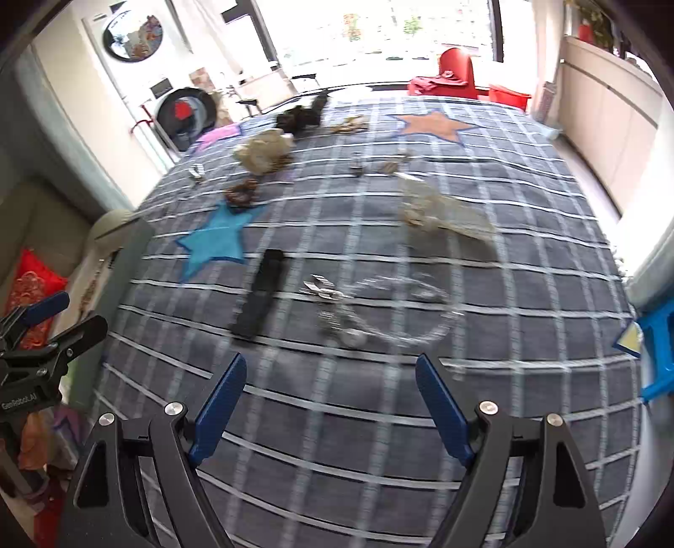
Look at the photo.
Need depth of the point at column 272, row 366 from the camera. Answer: In this image, the depth of the point at column 272, row 366 is roughly 17.4 cm.
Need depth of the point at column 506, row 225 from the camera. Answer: In this image, the depth of the point at column 506, row 225 is roughly 18.9 cm.
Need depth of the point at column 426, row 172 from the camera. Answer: In this image, the depth of the point at column 426, row 172 is roughly 24.7 cm.
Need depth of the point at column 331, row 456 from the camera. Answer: In this image, the depth of the point at column 331, row 456 is roughly 13.4 cm.
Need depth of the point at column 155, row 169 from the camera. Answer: In this image, the depth of the point at column 155, row 169 is roughly 101.6 cm.
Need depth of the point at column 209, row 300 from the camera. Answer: In this image, the depth of the point at column 209, row 300 is roughly 22.1 cm.
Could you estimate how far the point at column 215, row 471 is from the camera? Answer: The point at column 215, row 471 appears at a camera distance of 13.8 cm.
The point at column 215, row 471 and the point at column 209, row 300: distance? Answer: The vector from the point at column 215, row 471 to the point at column 209, row 300 has a length of 14.8 cm.
